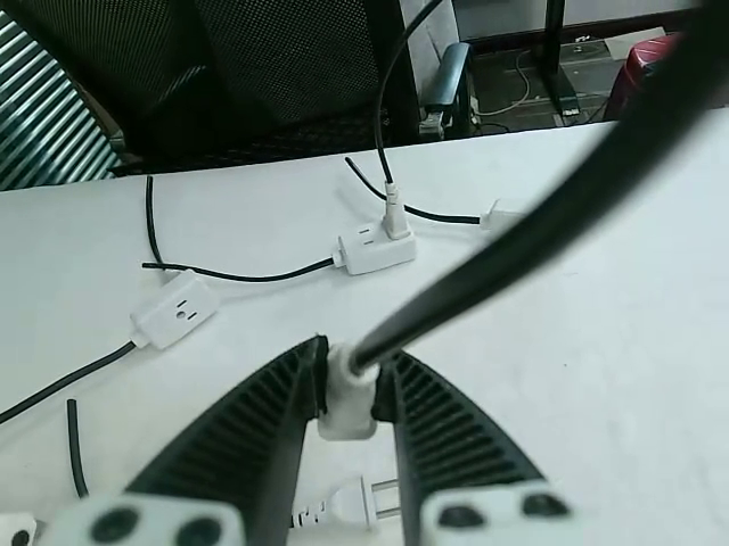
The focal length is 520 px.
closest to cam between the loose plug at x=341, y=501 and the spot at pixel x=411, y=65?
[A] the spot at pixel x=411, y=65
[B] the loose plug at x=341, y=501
B
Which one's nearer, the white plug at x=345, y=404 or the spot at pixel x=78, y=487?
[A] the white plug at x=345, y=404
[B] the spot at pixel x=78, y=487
A
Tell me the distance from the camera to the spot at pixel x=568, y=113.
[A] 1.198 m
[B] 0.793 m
A
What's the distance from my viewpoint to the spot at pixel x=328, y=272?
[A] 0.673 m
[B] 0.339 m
B
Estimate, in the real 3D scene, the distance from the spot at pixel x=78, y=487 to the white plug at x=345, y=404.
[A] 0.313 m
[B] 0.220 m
B
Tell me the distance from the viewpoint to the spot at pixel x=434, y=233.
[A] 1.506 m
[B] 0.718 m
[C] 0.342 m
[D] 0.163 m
C
